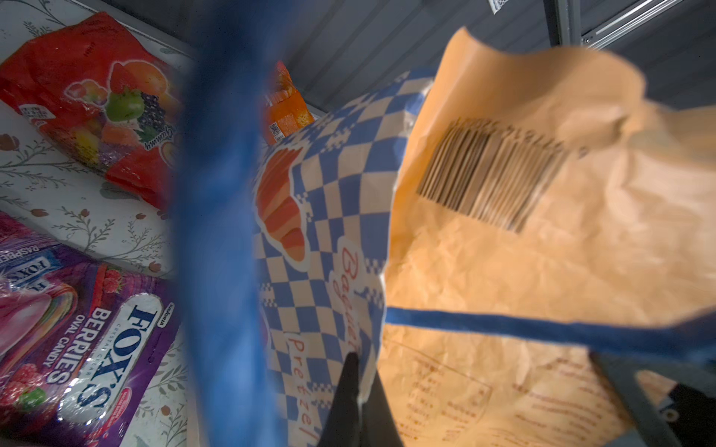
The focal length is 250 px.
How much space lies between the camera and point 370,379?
0.076 metres

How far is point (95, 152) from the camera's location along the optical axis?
0.238 metres

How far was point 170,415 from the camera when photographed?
24.8 centimetres

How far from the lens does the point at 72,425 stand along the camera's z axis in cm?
19.5

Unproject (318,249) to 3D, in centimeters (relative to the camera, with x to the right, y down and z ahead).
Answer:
(-1.6, 1.0, 10.3)

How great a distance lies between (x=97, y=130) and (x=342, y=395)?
329 mm

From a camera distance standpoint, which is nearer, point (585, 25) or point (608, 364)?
point (608, 364)

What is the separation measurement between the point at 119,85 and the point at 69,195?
0.369 ft

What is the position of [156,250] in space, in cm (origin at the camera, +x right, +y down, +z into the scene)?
(-22.6, 2.7, 28.0)

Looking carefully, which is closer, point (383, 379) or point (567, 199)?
point (567, 199)

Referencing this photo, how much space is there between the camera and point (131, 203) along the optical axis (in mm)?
277

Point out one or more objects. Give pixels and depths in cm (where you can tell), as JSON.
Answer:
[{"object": "blue checkered band", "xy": [337, 194]}, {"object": "red packet", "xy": [97, 105], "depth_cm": 24.5}]

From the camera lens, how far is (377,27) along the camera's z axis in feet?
1.454

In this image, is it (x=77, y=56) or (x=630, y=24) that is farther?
(x=630, y=24)

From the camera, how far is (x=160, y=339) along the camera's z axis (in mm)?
252

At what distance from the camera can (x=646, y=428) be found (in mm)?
100

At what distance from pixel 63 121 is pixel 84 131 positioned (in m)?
0.015

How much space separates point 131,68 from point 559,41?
29.51 inches
